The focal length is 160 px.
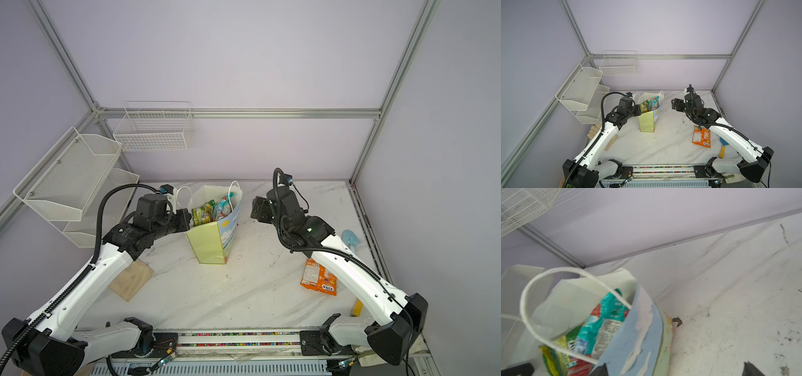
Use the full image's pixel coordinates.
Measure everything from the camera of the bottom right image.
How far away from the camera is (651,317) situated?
0.869 feet

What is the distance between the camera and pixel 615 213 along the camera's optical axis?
0.561m

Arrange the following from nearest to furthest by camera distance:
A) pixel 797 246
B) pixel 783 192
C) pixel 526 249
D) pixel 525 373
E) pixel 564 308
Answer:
pixel 525 373 → pixel 564 308 → pixel 797 246 → pixel 783 192 → pixel 526 249

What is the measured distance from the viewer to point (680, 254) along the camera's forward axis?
0.550 metres

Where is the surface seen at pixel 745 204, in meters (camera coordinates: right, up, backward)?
(0.283, 0.216, -0.437)

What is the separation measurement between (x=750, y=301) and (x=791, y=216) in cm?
27.2

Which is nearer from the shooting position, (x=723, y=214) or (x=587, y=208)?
(x=723, y=214)

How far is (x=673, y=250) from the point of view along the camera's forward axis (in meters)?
0.579

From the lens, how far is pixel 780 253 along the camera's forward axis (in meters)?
0.372

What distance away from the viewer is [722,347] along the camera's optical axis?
348 mm

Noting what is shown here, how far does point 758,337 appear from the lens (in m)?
0.317

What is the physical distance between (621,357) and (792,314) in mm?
355

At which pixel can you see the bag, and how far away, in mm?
(641,340), 235 mm

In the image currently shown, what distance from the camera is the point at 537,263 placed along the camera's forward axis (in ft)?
2.367

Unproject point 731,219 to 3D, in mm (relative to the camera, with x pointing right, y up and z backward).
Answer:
(265, 192, -485)

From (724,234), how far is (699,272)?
0.502ft

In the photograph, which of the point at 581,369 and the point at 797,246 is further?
the point at 797,246

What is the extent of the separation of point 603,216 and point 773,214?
0.561 metres
